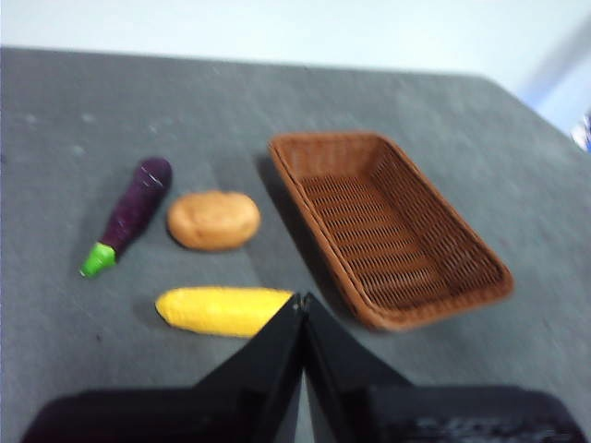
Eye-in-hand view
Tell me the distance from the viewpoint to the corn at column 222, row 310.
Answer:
36.2 cm from the camera.
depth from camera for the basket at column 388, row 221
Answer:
Maybe 54.9 cm.
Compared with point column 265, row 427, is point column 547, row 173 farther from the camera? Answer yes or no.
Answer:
Yes
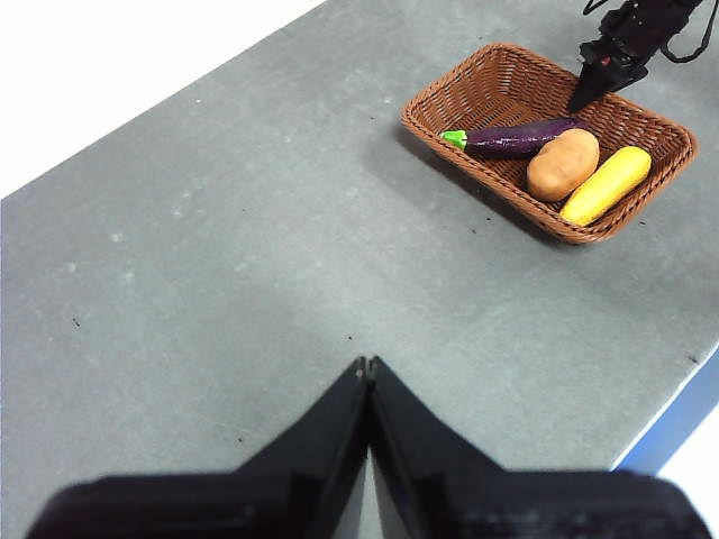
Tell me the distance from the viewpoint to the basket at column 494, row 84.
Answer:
68.7 cm from the camera.
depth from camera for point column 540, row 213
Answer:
Maybe 52.6 cm.
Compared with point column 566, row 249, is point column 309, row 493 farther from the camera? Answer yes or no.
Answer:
No
